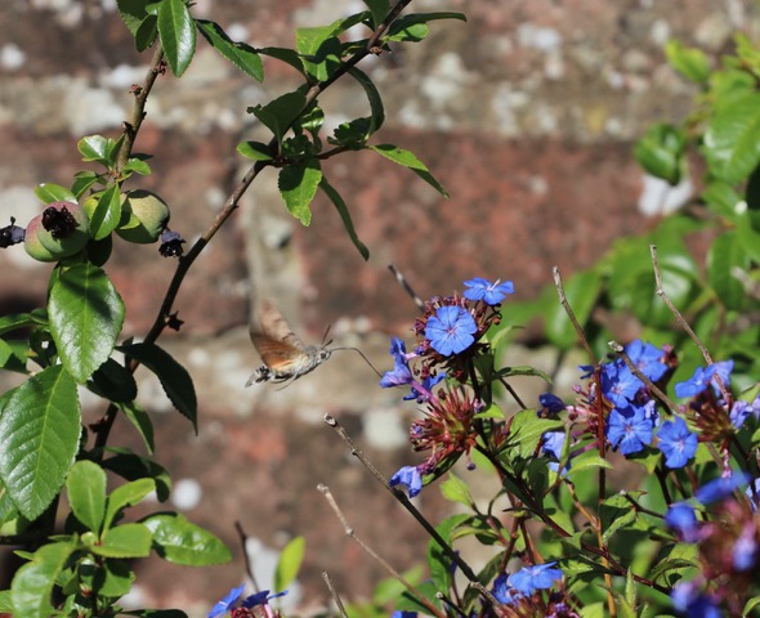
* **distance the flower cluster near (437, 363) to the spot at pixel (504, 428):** 4.0 cm
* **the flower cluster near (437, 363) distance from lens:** 74.5 cm
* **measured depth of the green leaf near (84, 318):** 72.2 cm
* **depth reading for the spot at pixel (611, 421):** 75.7 cm
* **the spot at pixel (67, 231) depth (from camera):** 72.4 cm
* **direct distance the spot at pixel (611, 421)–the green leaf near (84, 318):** 23.3 cm
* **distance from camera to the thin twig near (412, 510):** 70.8 cm
